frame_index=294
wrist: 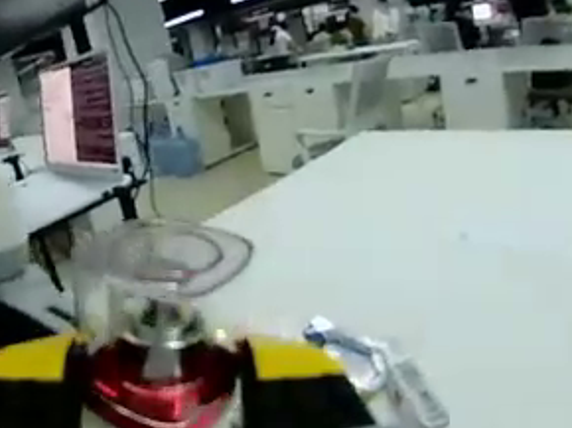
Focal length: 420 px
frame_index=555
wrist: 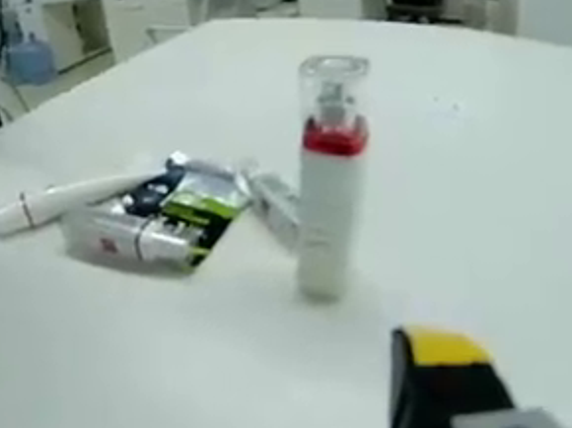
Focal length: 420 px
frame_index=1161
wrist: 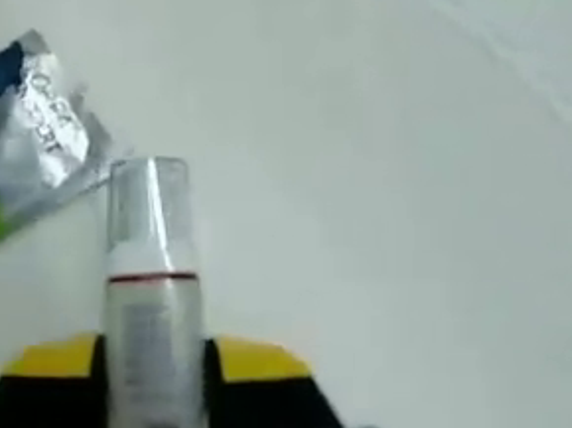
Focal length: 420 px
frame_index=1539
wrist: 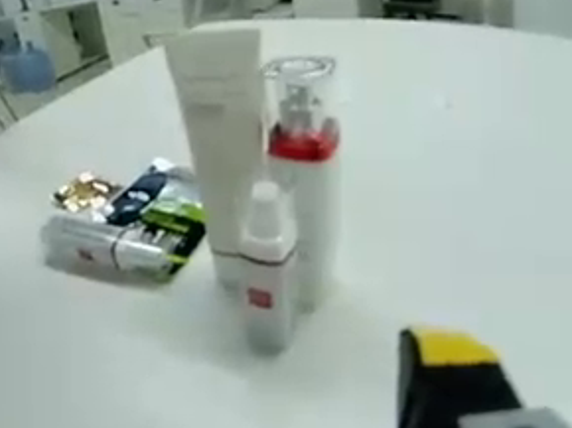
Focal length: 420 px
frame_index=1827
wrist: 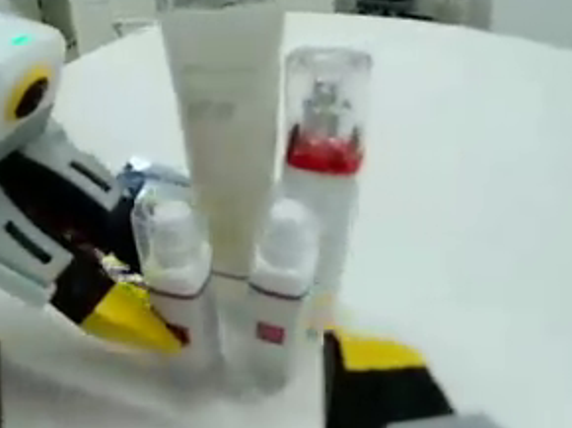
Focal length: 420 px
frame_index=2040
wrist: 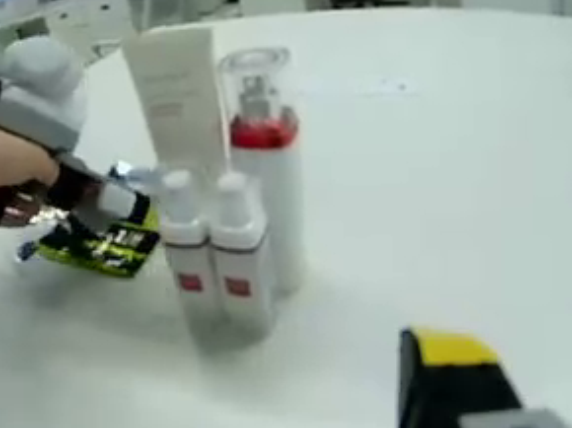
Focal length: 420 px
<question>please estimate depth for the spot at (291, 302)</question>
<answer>29.0 cm</answer>
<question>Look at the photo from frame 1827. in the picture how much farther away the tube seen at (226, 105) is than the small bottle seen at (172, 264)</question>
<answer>2.5 cm</answer>
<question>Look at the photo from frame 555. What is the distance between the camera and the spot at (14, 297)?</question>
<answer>28.9 cm</answer>
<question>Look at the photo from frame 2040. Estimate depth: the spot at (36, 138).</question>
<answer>23.7 cm</answer>
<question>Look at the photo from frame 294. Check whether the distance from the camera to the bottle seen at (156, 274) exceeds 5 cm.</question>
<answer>yep</answer>
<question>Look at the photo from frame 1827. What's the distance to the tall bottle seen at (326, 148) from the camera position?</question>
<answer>18.6 cm</answer>
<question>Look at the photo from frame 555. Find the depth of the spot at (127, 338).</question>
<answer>27.0 cm</answer>
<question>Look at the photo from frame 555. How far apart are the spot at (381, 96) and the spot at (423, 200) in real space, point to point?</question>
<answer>26.9 cm</answer>
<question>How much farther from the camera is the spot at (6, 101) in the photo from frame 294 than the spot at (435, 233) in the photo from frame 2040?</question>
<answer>92.2 cm</answer>
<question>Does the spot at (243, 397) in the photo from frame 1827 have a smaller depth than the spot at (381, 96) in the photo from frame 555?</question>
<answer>yep</answer>
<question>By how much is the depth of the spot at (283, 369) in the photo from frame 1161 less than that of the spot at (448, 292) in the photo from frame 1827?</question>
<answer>18.7 cm</answer>
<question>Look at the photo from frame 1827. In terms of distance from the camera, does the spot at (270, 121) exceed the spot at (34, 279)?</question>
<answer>yep</answer>
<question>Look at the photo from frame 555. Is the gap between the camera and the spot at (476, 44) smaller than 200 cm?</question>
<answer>yep</answer>
